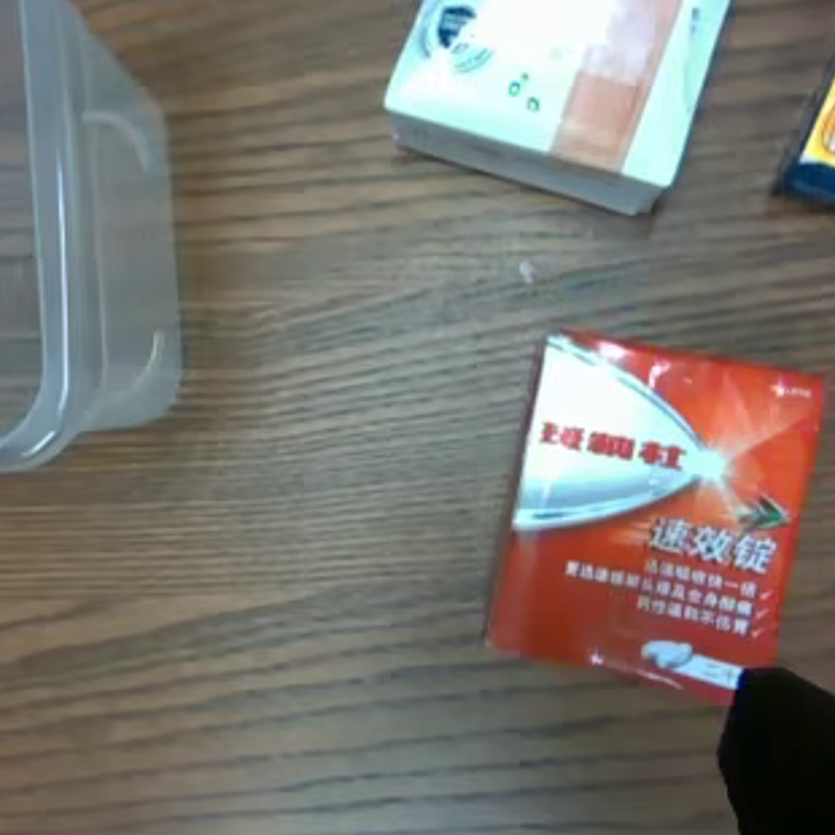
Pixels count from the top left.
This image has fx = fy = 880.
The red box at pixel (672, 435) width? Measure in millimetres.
Roughly 69 mm.

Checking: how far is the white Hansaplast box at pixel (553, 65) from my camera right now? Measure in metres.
Roughly 0.227 m.

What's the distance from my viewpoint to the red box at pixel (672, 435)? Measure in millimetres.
Roughly 225 mm.

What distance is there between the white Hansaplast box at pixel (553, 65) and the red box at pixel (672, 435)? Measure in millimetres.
Roughly 101 mm.

